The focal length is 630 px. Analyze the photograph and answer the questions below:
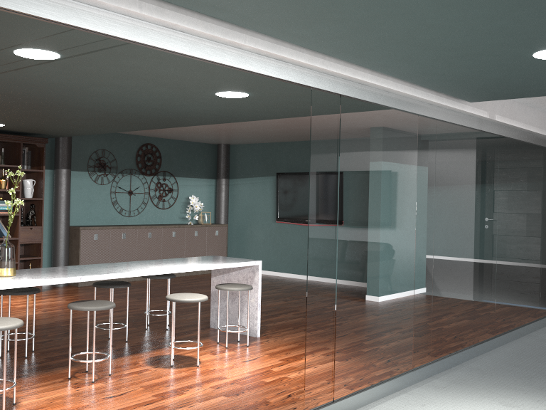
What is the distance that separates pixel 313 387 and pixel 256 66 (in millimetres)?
1790

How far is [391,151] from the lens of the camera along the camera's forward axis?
13.6ft

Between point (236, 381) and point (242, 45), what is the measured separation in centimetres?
244

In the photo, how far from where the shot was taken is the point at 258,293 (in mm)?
5762

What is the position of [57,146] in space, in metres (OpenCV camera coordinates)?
(-2.97, -0.80, 8.56)

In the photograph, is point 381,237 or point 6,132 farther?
point 6,132

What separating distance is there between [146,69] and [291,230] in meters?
6.71

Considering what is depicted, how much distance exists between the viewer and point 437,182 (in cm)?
471

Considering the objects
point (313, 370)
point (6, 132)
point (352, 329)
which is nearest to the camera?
point (313, 370)

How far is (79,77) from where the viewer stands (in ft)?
13.4

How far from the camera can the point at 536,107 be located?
19.8 feet

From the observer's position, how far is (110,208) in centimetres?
946

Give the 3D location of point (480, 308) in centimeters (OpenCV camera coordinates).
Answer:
(174, 87, 539)

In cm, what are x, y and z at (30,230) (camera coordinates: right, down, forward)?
(-308, 33, 792)

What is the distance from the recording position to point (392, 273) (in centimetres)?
421

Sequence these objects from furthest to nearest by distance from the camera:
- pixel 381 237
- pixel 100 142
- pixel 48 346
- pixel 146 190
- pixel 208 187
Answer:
pixel 208 187 > pixel 146 190 > pixel 100 142 > pixel 48 346 > pixel 381 237

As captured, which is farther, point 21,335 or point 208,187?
point 208,187

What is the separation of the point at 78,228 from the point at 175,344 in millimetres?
3795

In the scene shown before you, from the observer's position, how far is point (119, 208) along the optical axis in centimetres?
958

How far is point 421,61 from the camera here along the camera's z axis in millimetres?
3469

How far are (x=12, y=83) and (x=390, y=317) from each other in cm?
307

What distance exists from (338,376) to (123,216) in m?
6.55

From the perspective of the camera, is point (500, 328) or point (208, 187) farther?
point (208, 187)
